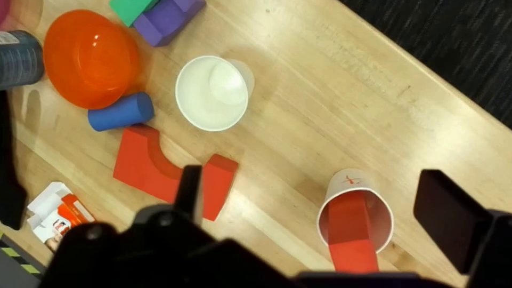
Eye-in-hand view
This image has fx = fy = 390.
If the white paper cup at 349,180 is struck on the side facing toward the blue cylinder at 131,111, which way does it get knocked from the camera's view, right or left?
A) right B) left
A) right
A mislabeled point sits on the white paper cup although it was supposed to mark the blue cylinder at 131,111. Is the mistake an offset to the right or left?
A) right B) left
A) right
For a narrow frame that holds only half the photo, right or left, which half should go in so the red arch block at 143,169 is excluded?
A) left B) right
B) right
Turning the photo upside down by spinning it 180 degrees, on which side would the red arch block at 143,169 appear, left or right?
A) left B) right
B) right
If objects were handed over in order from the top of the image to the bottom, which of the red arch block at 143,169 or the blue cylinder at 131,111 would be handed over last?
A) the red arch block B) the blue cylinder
A) the red arch block
